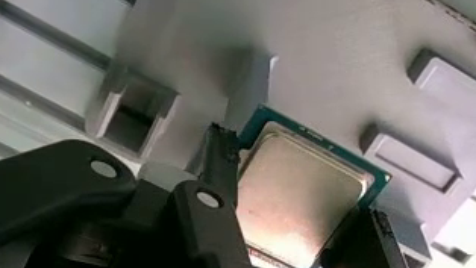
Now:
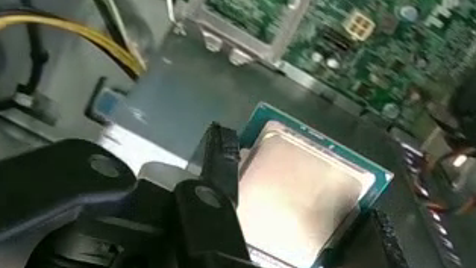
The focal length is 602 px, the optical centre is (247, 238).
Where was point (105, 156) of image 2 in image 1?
on the gripper
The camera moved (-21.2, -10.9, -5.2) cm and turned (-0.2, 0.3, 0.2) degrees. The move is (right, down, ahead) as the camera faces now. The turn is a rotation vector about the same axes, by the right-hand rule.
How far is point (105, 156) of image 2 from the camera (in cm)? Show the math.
Same point in image 1: it moves with the camera, so can't triangulate
Estimated depth ≈ 11.0 cm
